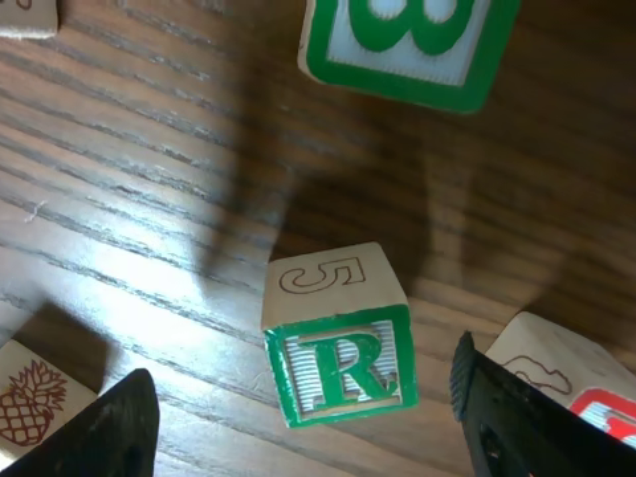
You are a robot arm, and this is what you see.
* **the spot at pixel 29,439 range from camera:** 10 cm
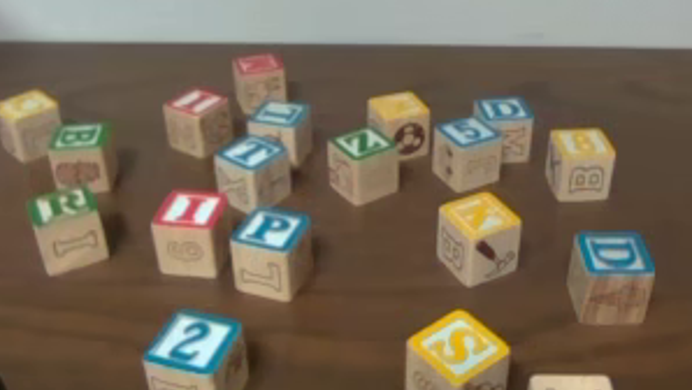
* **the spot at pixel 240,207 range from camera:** 41 cm
